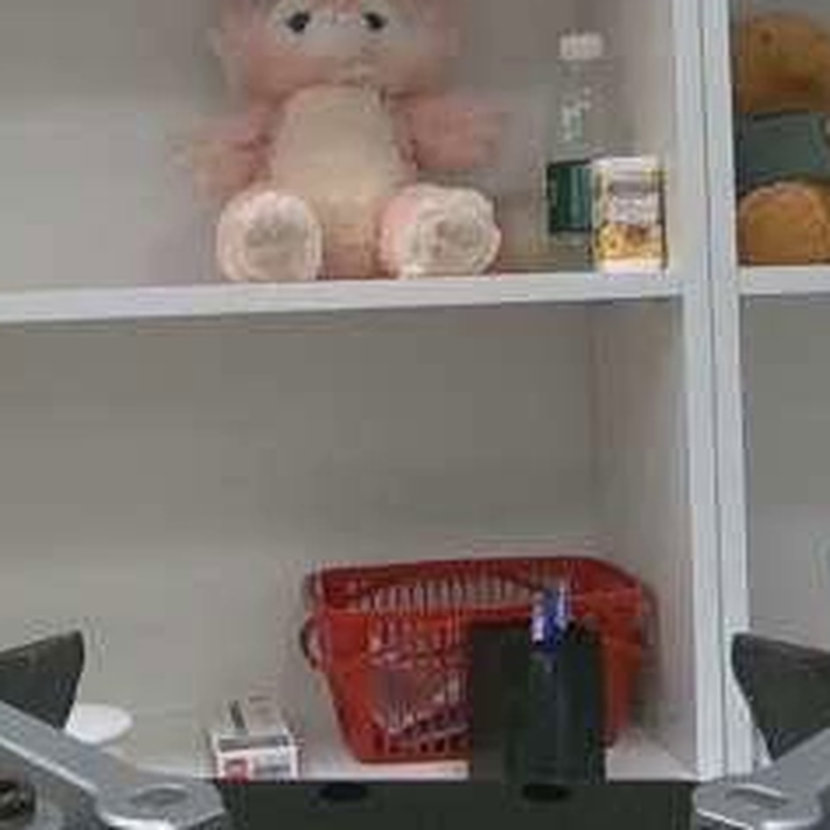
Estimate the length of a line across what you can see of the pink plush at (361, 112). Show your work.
True size ≈ 18.9 cm
Endpoints: (243, 112), (495, 112)
Size in the image = 495 - 243 = 252 px
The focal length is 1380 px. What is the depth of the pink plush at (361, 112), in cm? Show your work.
Depth = focal length · true size / size in the image = 1380 · 18.9 / 252 = 103.5 cm
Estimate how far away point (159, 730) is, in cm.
108.9
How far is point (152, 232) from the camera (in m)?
1.124
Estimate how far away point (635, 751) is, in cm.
100.1
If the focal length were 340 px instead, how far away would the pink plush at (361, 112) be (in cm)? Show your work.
Depth = focal length · true size / size in the image = 340 · 18.9 / 252 = 25.5 cm
